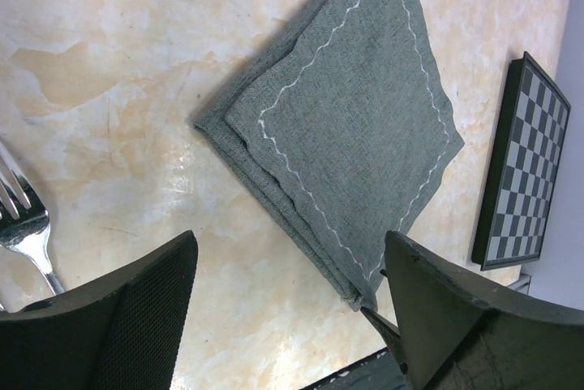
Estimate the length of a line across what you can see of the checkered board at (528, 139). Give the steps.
Actual size ≈ 31.4 cm
Endpoints: (504, 266), (542, 70)
Size in the image = sqrt((542 - 504)^2 + (266 - 70)^2) = 200 px
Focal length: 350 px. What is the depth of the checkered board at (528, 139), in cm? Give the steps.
Distance from the camera = focal length * actual size / size in the image = 350 * 31.4 / 200 = 55.0 cm
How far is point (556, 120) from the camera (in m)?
0.636
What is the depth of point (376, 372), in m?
0.401
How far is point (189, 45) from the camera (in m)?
0.206
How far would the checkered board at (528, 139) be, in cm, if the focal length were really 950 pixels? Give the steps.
Distance from the camera = focal length * actual size / size in the image = 950 * 31.4 / 200 = 149.2 cm
